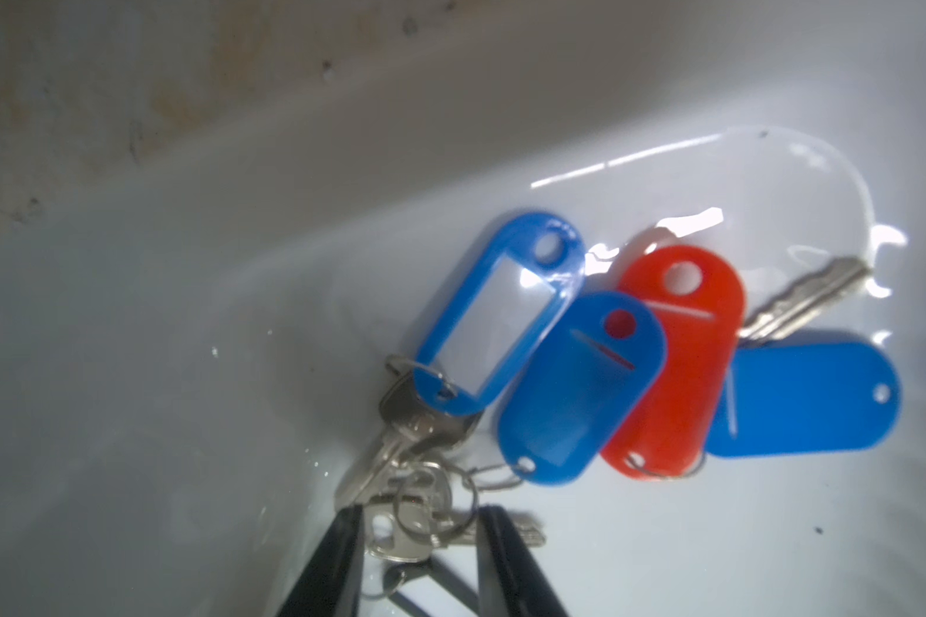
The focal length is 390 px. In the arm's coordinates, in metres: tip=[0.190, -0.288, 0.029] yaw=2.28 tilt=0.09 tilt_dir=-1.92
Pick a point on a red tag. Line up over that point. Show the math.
Red tag: at (653, 449)
Going straight down, the gripper lands at: (434, 475)
Error right in the picture ≈ 0.049 m
Error up in the picture ≈ 0.021 m
Picture right, in the arm's axes = (cos(yaw), sin(yaw)) = (cos(2.28), sin(2.28)) = (-0.651, 0.759)
Picture up, in the arm's axes = (-sin(yaw), cos(yaw)) = (-0.759, -0.651)
Move = error right * picture right + error up * picture up = 0.049 * (-0.651, 0.759) + 0.021 * (-0.759, -0.651) = (-0.048, 0.024) m
Target = tip + move = (0.190, -0.288) + (-0.048, 0.024) = (0.142, -0.264) m
Distance to move = sqrt((-0.048)^2 + 0.024^2) = 0.054 m
Lined up before moving (within 0.02 m)? 0.054 >= 0.02, so no
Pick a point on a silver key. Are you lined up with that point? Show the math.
Silver key: at (818, 290)
Going straight down, the gripper lands at: (434, 475)
Error right in the picture ≈ 0.078 m
Error up in the picture ≈ 0.054 m
Picture right, in the arm's axes = (cos(yaw), sin(yaw)) = (cos(2.28), sin(2.28)) = (-0.651, 0.759)
Picture up, in the arm's axes = (-sin(yaw), cos(yaw)) = (-0.759, -0.651)
Move = error right * picture right + error up * picture up = 0.078 * (-0.651, 0.759) + 0.054 * (-0.759, -0.651) = (-0.092, 0.024) m
Target = tip + move = (0.190, -0.288) + (-0.092, 0.024) = (0.098, -0.264) m
Distance to move = sqrt((-0.092)^2 + 0.024^2) = 0.095 m
Lined up (within 0.02 m)? 0.095 >= 0.02, so no
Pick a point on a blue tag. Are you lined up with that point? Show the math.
Blue tag: at (595, 368)
Going straight down, the gripper lands at: (434, 475)
Error right in the picture ≈ 0.034 m
Error up in the picture ≈ 0.039 m
Picture right, in the arm's axes = (cos(yaw), sin(yaw)) = (cos(2.28), sin(2.28)) = (-0.651, 0.759)
Picture up, in the arm's axes = (-sin(yaw), cos(yaw)) = (-0.759, -0.651)
Move = error right * picture right + error up * picture up = 0.034 * (-0.651, 0.759) + 0.039 * (-0.759, -0.651) = (-0.052, 0.000) m
Target = tip + move = (0.190, -0.288) + (-0.052, 0.000) = (0.138, -0.288) m
Distance to move = sqrt((-0.052)^2 + 0.000^2) = 0.052 m
Lined up (within 0.02 m)? 0.052 >= 0.02, so no
